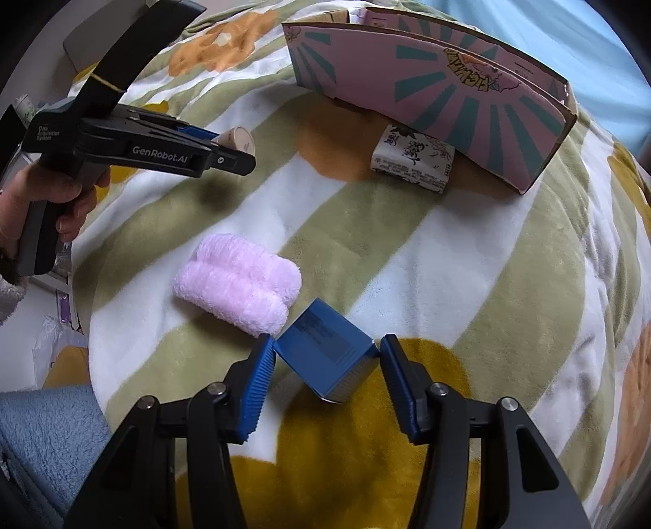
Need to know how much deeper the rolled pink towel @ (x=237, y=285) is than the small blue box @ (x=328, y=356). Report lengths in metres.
about 0.036 m
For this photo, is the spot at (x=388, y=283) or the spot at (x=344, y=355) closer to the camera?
the spot at (x=344, y=355)
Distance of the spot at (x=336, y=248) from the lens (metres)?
about 0.178 m
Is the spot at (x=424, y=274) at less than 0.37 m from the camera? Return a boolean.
true
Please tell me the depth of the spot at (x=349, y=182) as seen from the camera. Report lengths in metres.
about 0.194 m
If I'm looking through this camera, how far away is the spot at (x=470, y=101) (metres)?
about 0.135 m
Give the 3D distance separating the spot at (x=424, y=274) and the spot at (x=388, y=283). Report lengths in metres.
about 0.025 m
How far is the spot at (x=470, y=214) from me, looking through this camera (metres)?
about 0.160 m
